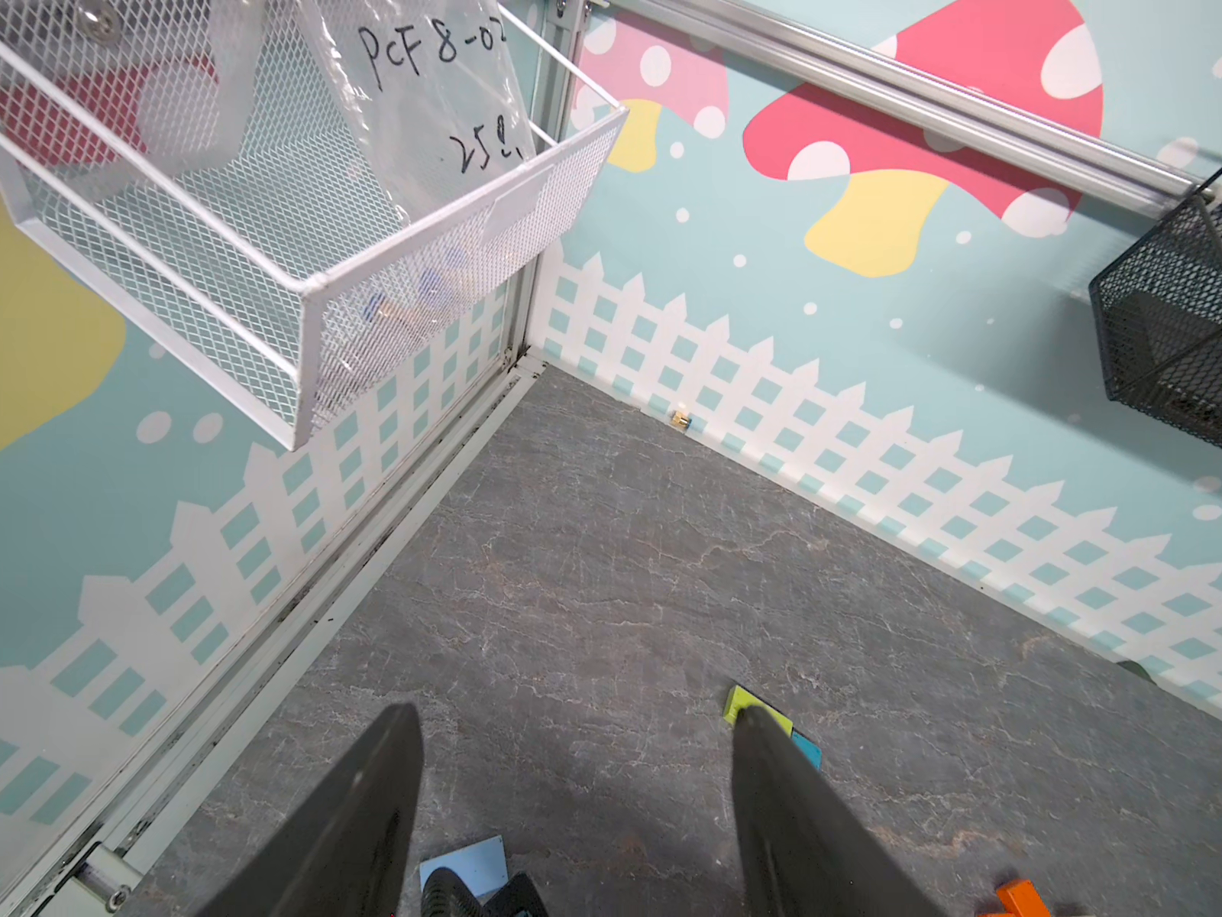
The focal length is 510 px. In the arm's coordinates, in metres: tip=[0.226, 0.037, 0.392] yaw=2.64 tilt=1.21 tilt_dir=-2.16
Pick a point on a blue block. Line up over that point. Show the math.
Blue block: pixel (481, 867)
Spot straight below the gripper: (452, 887)
Error right in the picture: about 0.018 m
Error up in the picture: about 0.010 m
Picture right, in the arm's axes = (cos(yaw), sin(yaw)) = (cos(2.64), sin(2.64)) = (-0.877, 0.481)
Picture up, in the arm's axes = (-sin(yaw), cos(yaw)) = (-0.481, -0.877)
Move = error right * picture right + error up * picture up = 0.018 * (-0.877, 0.481) + 0.010 * (-0.481, -0.877) = (-0.021, 0.000) m
Target = tip + move = (0.226, 0.037) + (-0.021, 0.000) = (0.205, 0.037) m
Length of the move = sqrt((-0.021)^2 + 0.000^2) = 0.021 m
Lined up before the move (within 0.02 m)? 0.021 >= 0.02, so no
